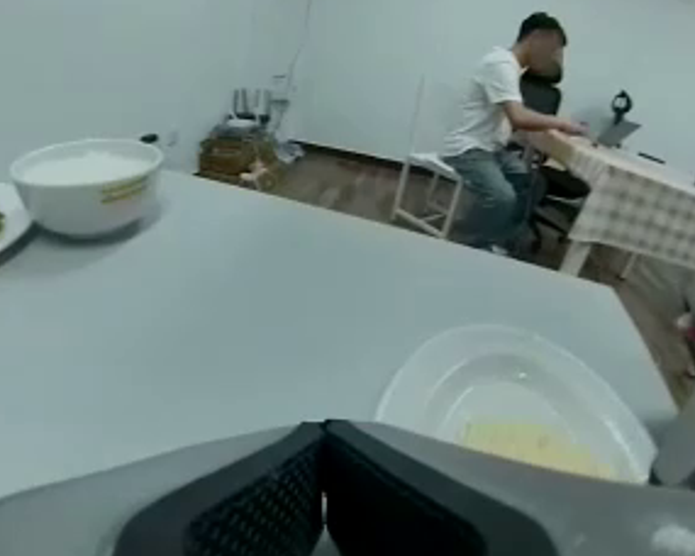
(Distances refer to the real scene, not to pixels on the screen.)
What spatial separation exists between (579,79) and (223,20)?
2.763m

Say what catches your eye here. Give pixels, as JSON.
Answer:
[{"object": "white bowl", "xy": [89, 184]}]

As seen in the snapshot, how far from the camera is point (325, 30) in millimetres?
2623

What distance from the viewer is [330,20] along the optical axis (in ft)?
8.459

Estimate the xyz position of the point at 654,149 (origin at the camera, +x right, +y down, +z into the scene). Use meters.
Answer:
(2.796, -1.093, 2.698)

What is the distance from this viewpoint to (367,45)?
8.674 feet

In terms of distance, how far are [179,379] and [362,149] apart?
10.520ft

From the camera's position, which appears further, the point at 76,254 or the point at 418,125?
the point at 418,125

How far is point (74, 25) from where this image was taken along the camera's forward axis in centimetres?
95.6

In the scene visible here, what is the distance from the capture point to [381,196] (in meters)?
2.611

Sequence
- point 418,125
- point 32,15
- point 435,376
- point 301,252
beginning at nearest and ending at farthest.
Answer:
point 435,376
point 301,252
point 32,15
point 418,125

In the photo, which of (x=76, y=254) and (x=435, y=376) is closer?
(x=435, y=376)

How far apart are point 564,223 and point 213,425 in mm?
2932

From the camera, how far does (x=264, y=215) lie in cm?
28.0

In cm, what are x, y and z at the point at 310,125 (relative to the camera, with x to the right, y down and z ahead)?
(-31.6, -134.2, 306.5)

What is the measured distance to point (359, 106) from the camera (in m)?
2.920

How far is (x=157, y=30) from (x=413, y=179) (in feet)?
6.965

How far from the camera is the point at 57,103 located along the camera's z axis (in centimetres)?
103.1
